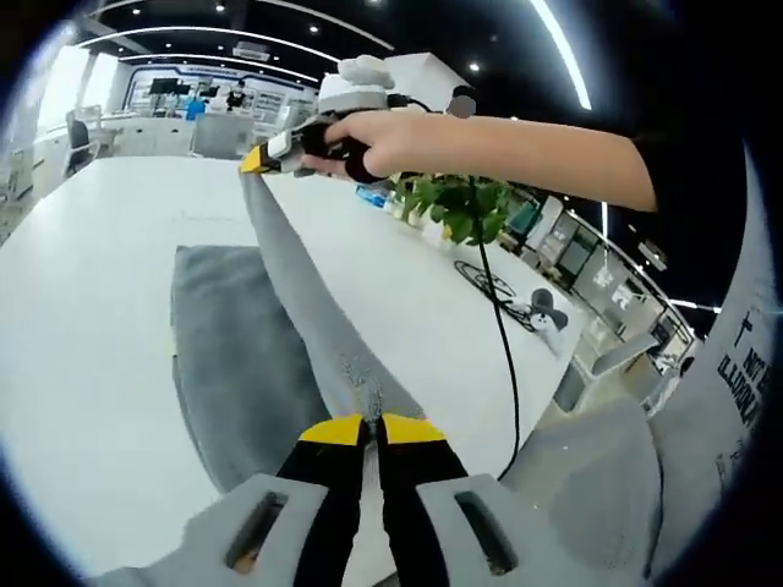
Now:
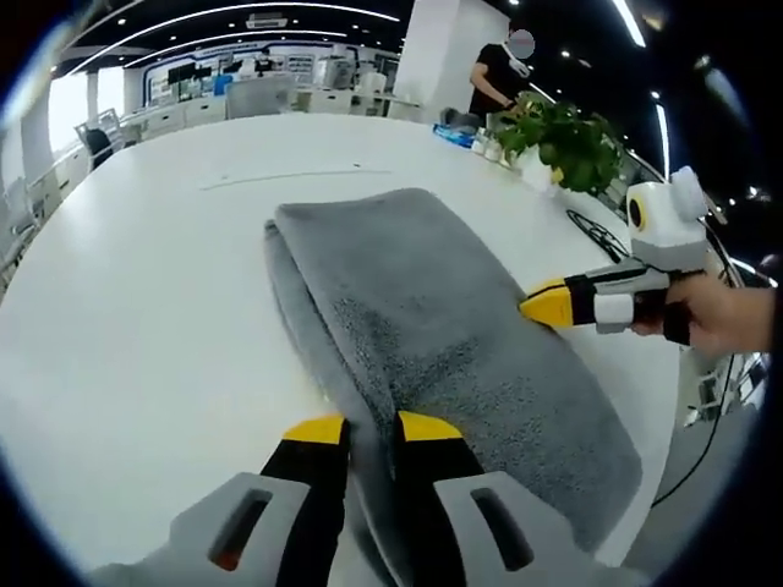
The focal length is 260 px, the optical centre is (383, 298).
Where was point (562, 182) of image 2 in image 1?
[452, 237]
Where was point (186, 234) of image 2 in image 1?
[162, 246]
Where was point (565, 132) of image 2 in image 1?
[457, 195]
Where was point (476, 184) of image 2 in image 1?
[366, 237]
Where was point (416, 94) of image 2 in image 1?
hidden
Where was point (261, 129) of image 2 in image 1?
[217, 175]
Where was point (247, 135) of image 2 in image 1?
[206, 179]
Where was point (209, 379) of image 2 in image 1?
[169, 316]
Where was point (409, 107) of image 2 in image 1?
hidden
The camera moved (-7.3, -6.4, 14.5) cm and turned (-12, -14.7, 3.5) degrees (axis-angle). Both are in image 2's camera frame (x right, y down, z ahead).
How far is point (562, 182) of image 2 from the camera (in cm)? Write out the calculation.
Same point in image 1: (452, 237)
Lens distortion: too large to triangulate
Depth by eye ≈ 48.2 cm
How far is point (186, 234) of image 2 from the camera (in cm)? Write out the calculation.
Same point in image 1: (162, 246)
Lens distortion: too large to triangulate
Depth by eye ≈ 19.0 cm
